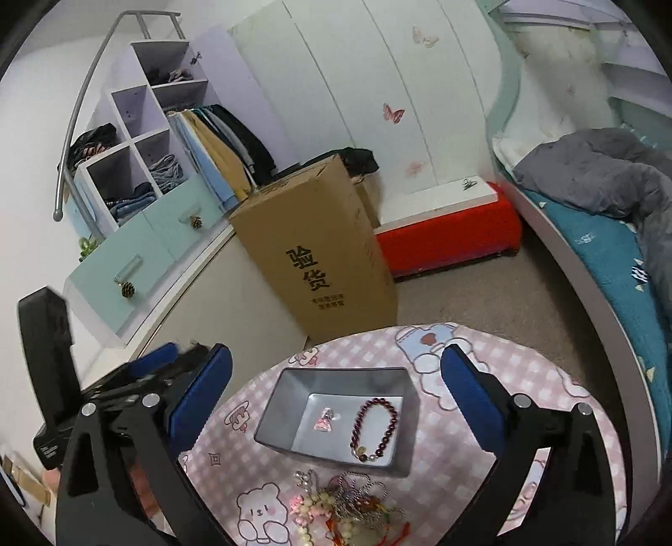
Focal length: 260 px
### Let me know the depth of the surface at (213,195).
The surface at (213,195) sits about 1039 mm away.

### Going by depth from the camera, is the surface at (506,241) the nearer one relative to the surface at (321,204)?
No.

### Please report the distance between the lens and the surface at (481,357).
I'd estimate 239 mm.

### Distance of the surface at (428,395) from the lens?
The depth is 241 mm.

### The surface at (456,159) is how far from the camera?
The surface at (456,159) sits about 1264 mm away.

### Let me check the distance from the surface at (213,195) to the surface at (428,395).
Best guess: 1136 mm.

